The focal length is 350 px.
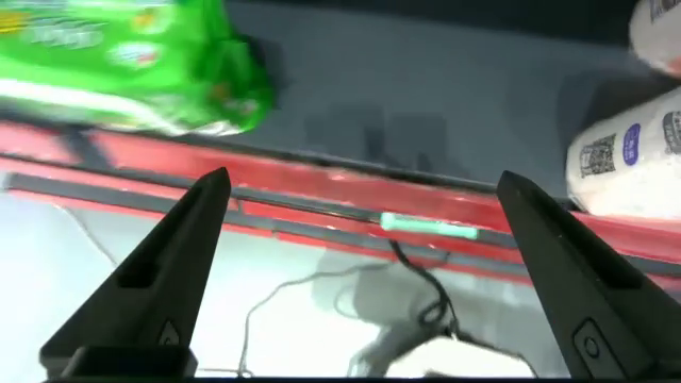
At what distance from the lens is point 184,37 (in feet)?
0.608

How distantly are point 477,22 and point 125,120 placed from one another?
0.278 meters

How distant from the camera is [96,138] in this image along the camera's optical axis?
28.8 centimetres

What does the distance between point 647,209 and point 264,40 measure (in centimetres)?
30.0

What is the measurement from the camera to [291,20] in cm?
29.6

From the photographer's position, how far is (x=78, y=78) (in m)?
0.189

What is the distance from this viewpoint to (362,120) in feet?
0.910

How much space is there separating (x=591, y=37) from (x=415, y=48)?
0.144m

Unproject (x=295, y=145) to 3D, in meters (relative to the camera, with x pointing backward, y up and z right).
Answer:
(-0.275, 0.039, -0.035)

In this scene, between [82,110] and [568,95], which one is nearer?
[82,110]

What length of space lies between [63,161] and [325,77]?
0.806ft

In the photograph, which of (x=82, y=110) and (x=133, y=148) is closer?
(x=82, y=110)

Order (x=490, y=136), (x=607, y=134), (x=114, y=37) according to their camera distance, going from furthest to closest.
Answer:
(x=490, y=136), (x=607, y=134), (x=114, y=37)

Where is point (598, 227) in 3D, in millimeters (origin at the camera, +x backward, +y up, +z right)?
(-266, -24, 196)

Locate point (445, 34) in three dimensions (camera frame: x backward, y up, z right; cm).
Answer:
(-29.0, 13.3, 8.7)

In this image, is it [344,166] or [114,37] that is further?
[344,166]

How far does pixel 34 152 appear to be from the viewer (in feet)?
1.000

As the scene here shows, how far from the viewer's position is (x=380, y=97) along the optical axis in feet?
0.922

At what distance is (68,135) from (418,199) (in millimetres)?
286

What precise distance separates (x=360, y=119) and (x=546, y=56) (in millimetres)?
161

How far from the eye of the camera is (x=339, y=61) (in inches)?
11.34

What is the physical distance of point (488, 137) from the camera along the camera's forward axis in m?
0.274

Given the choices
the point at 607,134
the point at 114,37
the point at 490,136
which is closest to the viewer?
the point at 114,37
